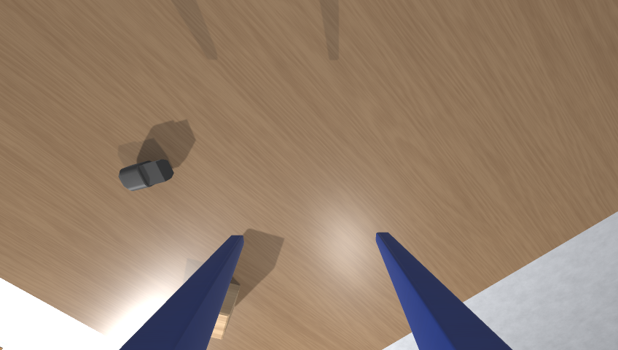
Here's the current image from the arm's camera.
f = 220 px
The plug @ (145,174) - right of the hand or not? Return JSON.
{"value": false}
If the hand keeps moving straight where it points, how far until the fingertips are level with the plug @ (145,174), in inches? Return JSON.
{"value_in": 3.0}
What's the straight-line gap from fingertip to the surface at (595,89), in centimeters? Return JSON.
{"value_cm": 25.5}
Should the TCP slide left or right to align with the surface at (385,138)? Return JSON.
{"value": "right"}
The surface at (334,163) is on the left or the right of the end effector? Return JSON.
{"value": "right"}
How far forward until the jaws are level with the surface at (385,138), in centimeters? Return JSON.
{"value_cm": 9.0}
